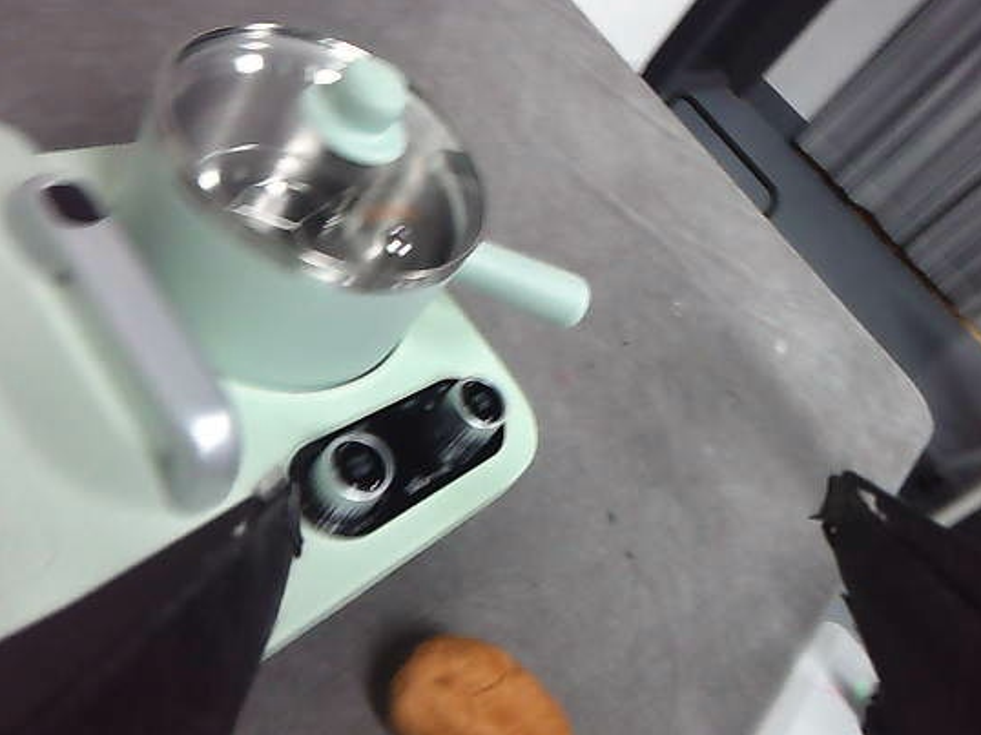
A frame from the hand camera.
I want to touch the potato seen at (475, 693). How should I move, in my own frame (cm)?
left 4, down 24, forward 20
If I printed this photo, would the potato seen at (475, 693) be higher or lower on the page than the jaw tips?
lower
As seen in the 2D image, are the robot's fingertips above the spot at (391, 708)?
yes
